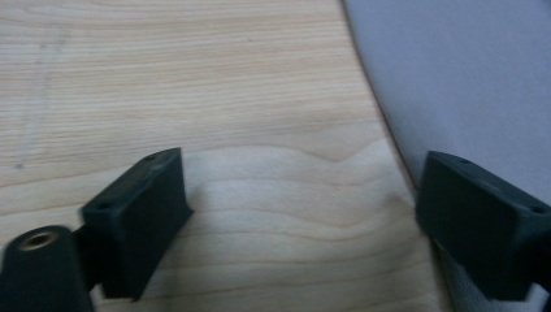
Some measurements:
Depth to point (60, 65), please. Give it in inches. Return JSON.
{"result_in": 5.1}
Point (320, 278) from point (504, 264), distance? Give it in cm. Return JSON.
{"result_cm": 4.8}
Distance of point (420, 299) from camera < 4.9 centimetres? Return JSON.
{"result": false}
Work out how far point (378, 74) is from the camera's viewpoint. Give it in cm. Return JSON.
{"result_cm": 12.7}
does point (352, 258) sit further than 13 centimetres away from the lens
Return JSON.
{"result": false}
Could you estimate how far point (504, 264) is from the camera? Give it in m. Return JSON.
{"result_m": 0.062}
